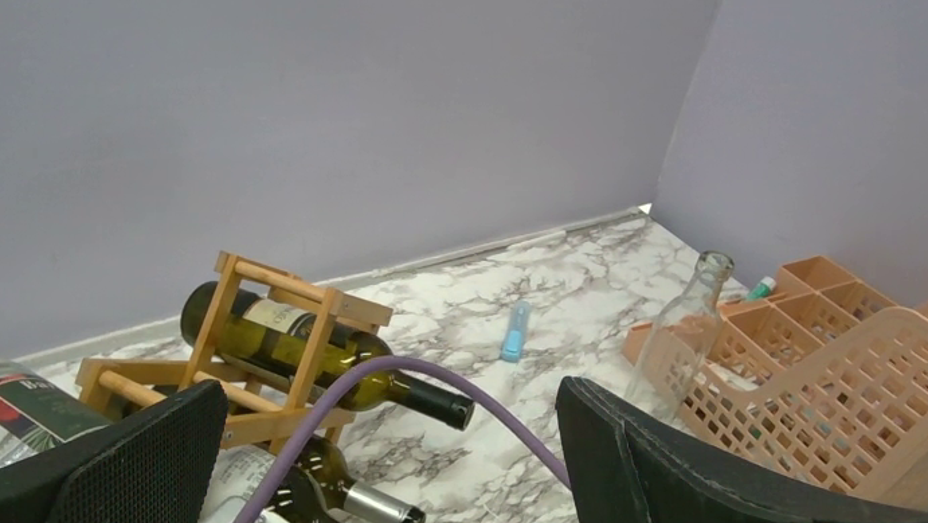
[request] For the next grasp on the dark bottle at (352, 496), shift left or shift right? Tell me briefly.
[reply] My answer: left.
[request] lateral delta fingertips to the white label at (273, 315)
Tell me briefly.
[reply] 127 millimeters left, approximately.
[request] how much further does the gripper need to advance to be level with the white label at (273, 315)
Tell me briefly.
[reply] Close to 270 millimeters.
